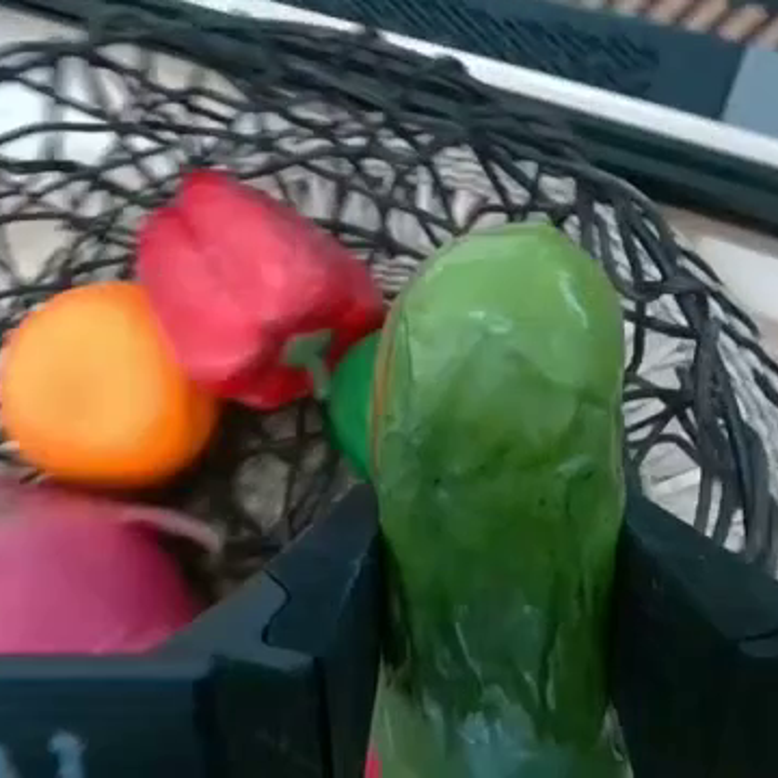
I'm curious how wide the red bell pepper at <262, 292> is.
8.3cm
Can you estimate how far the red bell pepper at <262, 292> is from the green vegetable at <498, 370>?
16.4cm
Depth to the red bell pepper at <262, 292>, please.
23.0cm
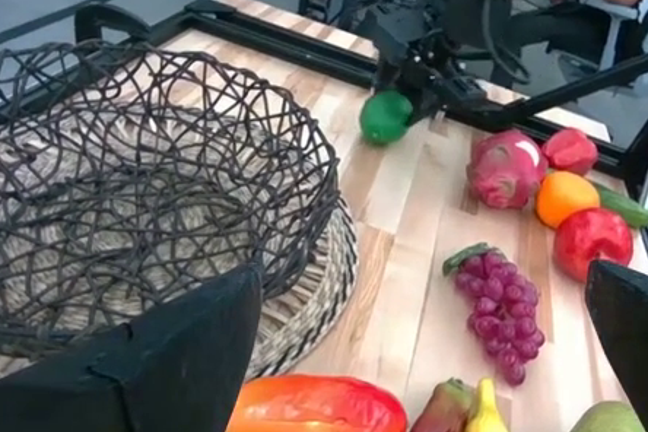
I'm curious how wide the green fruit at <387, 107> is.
6.2cm
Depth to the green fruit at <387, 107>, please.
59.1cm
